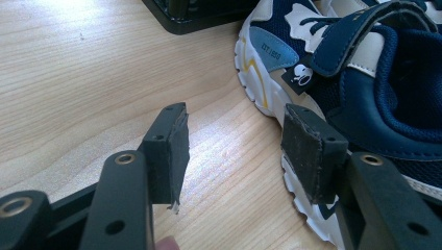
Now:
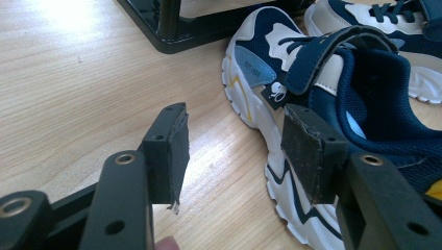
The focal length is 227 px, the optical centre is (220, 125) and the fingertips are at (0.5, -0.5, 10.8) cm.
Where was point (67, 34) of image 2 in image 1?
[68, 9]
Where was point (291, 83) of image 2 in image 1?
[319, 65]
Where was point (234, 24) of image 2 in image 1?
[247, 6]
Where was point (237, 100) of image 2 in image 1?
[251, 85]
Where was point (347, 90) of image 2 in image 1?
[389, 70]
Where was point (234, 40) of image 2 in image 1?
[248, 21]
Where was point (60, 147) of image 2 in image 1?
[61, 130]
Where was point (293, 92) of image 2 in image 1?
[322, 74]
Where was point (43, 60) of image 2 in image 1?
[42, 36]
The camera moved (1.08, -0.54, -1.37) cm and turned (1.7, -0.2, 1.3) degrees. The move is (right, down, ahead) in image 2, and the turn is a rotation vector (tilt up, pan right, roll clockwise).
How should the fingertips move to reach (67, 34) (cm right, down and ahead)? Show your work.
Same point in image 1: (68, 9)
Lens distortion: small
Without the rotation = (68, 9) rotated by (-1.7, 0.2, -1.3) degrees = (69, 21)
Shift in y = 21 − 34 = -13 px
Pixels from centre = 21 − 125 = -104 px
Depth = (focal length × move down − pixels from centre × move ahead) / shift = (227 × (-0.54) − (-104) × (-1.37)) / (-13) = (-122.58 − 142.48) / (-13) = -265.06 / (-13) = 20.4 cm
Right of the camera ≈ -14.0 cm
Down from the camera ≈ -8.2 cm
From the fingertips = (right, down, depth) − fingertips = (-14.0, -8.2, 20.4) − (0.5, -0.5, 10.8) = (-14.5, -7.7, 9.6) cm
Between the fingers? no
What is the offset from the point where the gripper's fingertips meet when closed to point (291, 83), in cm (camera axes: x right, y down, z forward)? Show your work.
Same point in image 1: (319, 65)
Lens distortion: small
Without the rotation = (319, 65) rotated by (-1.7, 0.2, -1.3) degrees = (318, 70)
Shift in x = 318 − 291 = 27 px
Pixels from centre = 318 − 220 = 98 px
Depth = (focal length × move right − pixels from centre × move ahead) / shift = (227 × 1.08 − 98 × (-1.37)) / 27 = (245.16 − (-134.26)) / 27 = 379.42 / 27 = 14.1 cm
Right of the camera = (x − centre x) × depth / focal length = (291 − 220) × 14.1 / 227 = 4.4 cm
Down from the camera = (y − centre y) × depth / focal length = (83 − 125) × 14.1 / 227 = -2.6 cm
From the fingertips = (right, down, depth) − fingertips = (4.4, -2.6, 14.1) − (0.5, -0.5, 10.8) = (3.9, -2.1, 3.3) cm
Between the fingers? no
